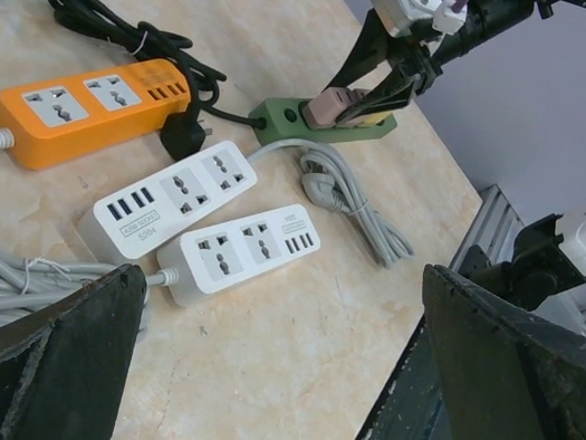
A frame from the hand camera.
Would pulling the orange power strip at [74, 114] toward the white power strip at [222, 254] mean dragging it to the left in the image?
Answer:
No
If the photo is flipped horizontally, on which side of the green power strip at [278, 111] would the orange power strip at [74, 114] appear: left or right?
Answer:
Right
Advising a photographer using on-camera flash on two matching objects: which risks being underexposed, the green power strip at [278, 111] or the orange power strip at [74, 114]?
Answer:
The green power strip
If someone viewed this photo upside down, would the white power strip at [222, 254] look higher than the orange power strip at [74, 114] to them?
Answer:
Yes
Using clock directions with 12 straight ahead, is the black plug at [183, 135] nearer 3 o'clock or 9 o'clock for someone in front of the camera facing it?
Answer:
3 o'clock
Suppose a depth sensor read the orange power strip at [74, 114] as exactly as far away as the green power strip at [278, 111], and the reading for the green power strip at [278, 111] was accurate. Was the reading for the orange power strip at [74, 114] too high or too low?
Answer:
Too high
